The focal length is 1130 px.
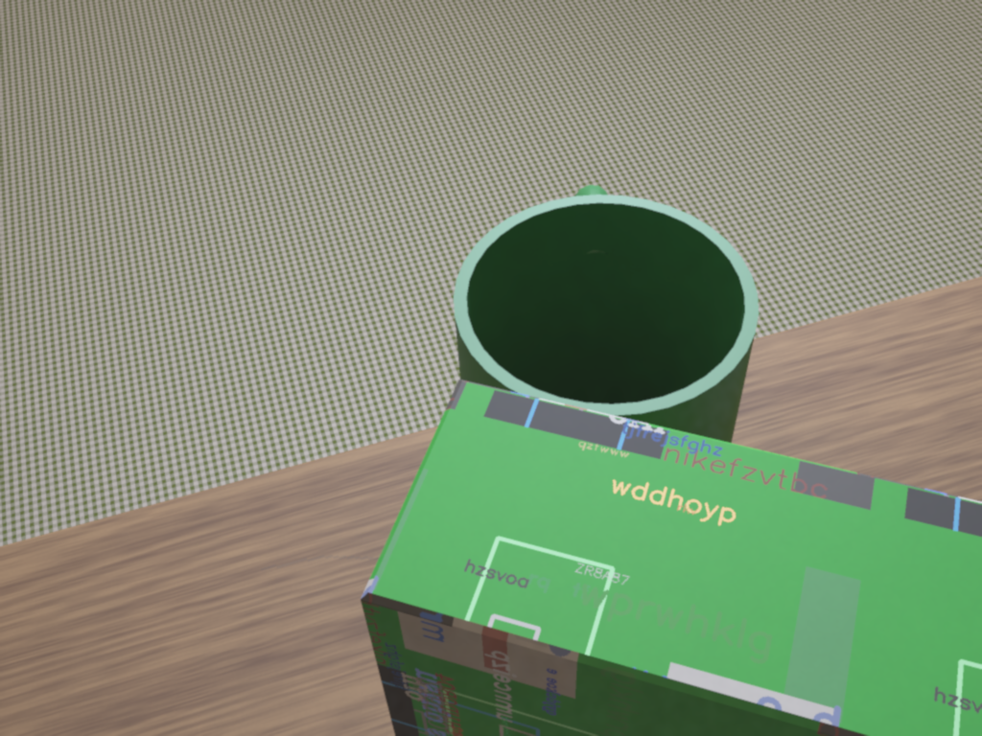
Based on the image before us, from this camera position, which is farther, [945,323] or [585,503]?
[945,323]

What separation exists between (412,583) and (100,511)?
1.103 meters

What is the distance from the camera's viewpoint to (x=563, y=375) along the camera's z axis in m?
0.327

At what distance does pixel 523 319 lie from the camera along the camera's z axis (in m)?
0.301

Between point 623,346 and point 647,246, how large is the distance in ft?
0.131

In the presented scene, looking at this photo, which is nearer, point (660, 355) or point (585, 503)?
point (585, 503)

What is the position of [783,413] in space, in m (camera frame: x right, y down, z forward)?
(0.095, 0.015, 0.364)

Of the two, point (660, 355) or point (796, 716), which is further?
point (660, 355)

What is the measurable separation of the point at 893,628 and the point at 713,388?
0.113 metres

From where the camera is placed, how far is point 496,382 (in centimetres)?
24.3

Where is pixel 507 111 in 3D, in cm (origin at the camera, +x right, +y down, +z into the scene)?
(2.3, -35.6, 156.4)

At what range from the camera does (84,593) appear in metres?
0.331

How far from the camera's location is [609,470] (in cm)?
14.6

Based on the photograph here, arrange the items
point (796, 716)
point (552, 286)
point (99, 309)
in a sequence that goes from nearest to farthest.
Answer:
point (796, 716)
point (552, 286)
point (99, 309)

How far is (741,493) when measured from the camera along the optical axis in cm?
14.3

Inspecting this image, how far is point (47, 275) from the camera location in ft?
4.548

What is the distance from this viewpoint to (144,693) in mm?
310

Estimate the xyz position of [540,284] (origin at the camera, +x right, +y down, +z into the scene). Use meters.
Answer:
(0.013, -0.022, 0.294)

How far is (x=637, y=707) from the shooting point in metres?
0.133

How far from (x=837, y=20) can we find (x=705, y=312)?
1.551 m

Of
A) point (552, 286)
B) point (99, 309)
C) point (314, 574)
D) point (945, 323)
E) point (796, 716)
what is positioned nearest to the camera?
point (796, 716)

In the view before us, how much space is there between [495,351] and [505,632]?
0.560 ft

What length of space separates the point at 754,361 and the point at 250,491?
0.171 m
